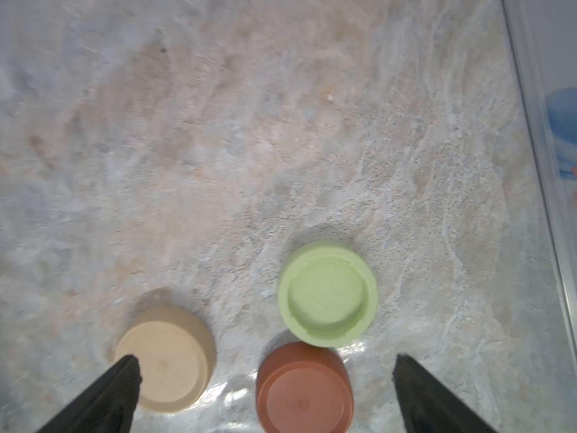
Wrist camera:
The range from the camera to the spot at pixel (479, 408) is 24.7 cm.
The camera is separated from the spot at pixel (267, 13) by 20.6 cm.
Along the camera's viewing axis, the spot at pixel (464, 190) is 22.6 cm out.
